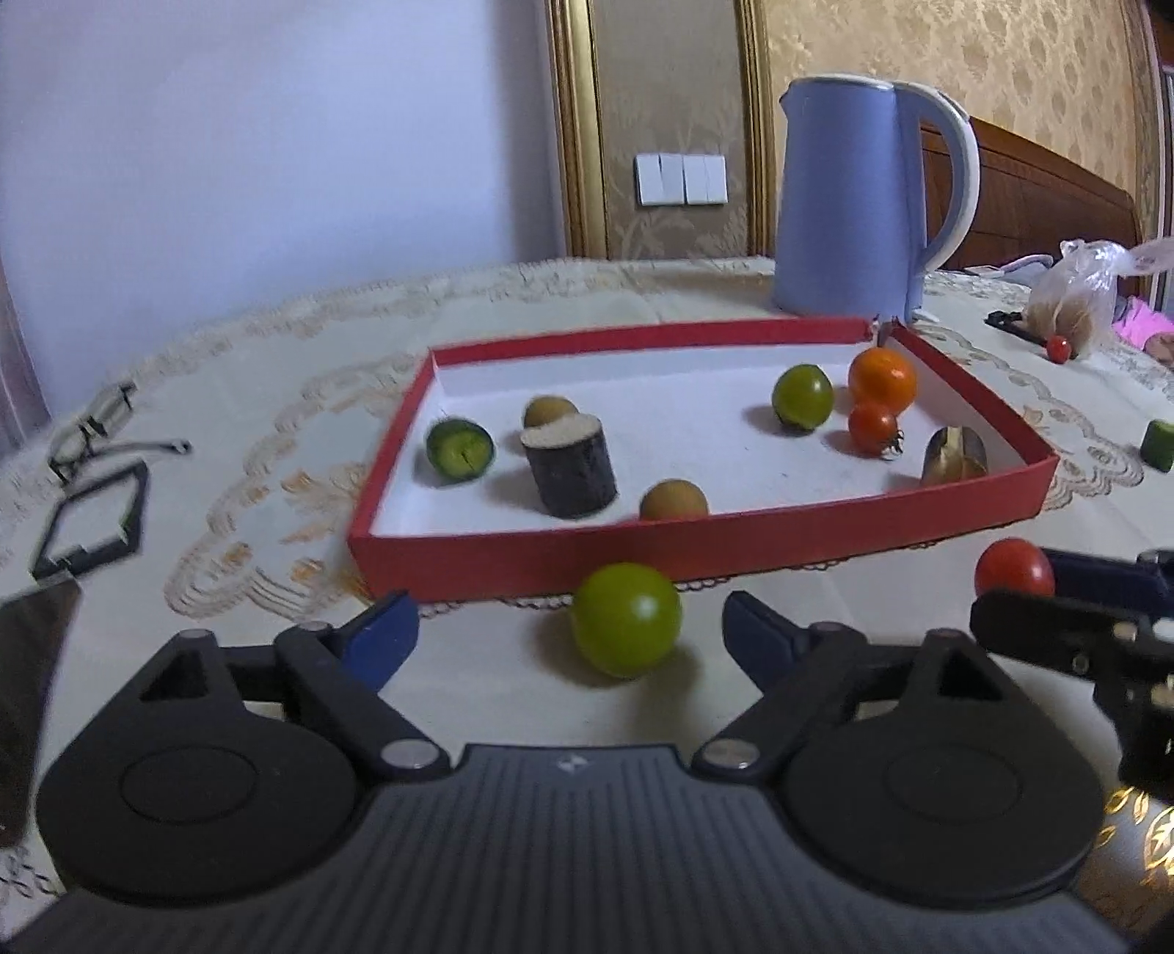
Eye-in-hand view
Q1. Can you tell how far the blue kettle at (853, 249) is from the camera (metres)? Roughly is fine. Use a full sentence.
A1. Measured from the camera, the blue kettle at (853, 249) is 0.39 metres away.

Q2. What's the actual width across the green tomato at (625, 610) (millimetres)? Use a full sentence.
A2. The real-world width of the green tomato at (625, 610) is close to 34 millimetres.

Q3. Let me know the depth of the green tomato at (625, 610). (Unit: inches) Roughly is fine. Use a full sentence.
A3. From the lens, the green tomato at (625, 610) is about 6 inches away.

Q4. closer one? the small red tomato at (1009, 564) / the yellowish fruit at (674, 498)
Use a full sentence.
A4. Looking at the small red tomato at (1009, 564) and the yellowish fruit at (674, 498), what sits nearer the lens is the small red tomato.

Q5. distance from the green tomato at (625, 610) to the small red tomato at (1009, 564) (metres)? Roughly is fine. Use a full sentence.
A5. The vector from the green tomato at (625, 610) to the small red tomato at (1009, 564) has a length of 0.11 metres.

